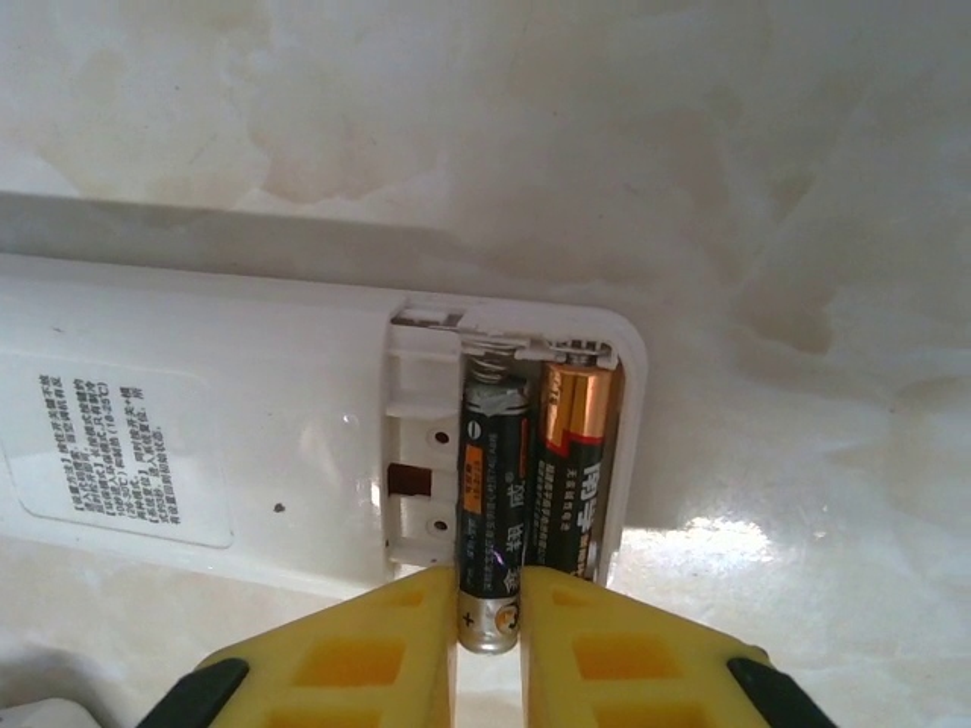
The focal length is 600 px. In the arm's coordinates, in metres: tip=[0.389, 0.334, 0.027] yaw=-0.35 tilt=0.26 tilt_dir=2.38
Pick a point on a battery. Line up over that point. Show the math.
Battery: at (493, 431)
Going straight down, the gripper lands at: (489, 595)
Gap right in the image ≈ 0.000 m
Gap up in the image ≈ 0.028 m
Image right, in the arm's axes = (cos(yaw), sin(yaw)) = (cos(-0.35), sin(-0.35)) = (0.939, -0.343)
Image up, in the arm's axes = (-sin(yaw), cos(yaw)) = (0.343, 0.939)
Move = gap right · image right + gap up · image up = 0.000 · (0.939, -0.343) + 0.028 · (0.343, 0.939) = (0.010, 0.026) m
Goal = tip + move = (0.389, 0.334) + (0.010, 0.026) = (0.399, 0.360) m
Length of the move = √(0.010² + 0.026²) = 0.028 m
Lined up already (within 0.02 m)? 0.028 ≥ 0.02, so no
